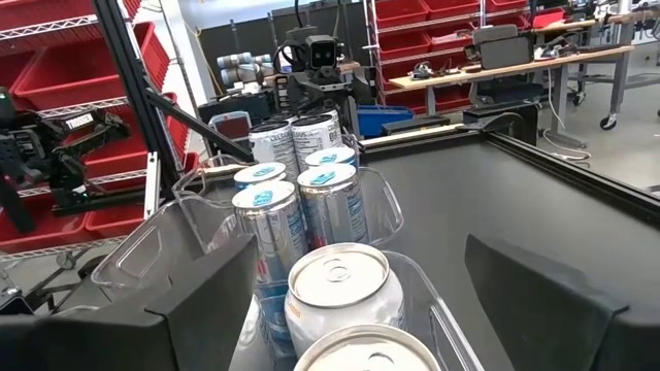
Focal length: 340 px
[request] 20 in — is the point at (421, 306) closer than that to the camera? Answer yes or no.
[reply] Yes.
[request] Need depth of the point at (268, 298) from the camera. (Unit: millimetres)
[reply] 284 mm.
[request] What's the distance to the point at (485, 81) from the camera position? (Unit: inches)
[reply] 128.7 in.
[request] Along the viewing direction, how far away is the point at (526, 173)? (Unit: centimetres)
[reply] 56.7 cm.
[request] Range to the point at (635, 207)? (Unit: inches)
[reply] 16.0 in.
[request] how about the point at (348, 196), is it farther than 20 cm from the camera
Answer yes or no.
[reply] Yes.
